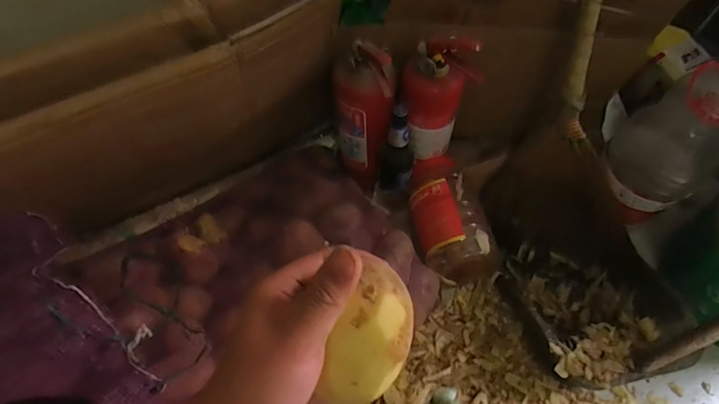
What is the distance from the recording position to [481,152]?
1.004m

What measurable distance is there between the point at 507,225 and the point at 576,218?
13.0cm

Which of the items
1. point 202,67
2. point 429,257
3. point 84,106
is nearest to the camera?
point 84,106

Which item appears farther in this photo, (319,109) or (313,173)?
(319,109)

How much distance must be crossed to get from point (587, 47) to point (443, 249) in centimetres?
42.4

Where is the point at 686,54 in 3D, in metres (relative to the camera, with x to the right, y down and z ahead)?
(0.765, -0.346, 1.001)

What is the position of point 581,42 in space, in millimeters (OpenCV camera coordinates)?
(377, -272, 727)

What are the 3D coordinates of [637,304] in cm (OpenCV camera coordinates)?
(52.0, 19.1, 80.0)

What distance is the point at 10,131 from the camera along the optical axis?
49.5 cm

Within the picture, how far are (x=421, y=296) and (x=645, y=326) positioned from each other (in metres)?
0.352

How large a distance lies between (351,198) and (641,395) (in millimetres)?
589

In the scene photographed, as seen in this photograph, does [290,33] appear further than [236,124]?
No

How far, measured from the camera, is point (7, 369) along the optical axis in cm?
45.6

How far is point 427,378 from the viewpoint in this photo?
71.0 cm

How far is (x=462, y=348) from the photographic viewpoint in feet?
2.448

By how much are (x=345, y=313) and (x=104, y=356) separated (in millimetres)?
417

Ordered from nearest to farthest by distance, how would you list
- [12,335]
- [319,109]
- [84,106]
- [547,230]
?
[12,335] → [84,106] → [547,230] → [319,109]

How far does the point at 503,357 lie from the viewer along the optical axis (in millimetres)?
738

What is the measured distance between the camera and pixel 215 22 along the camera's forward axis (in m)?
0.648

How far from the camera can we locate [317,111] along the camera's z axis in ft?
3.069

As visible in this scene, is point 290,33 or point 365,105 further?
point 365,105

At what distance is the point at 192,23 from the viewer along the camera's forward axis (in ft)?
2.055

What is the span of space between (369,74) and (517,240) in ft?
1.459
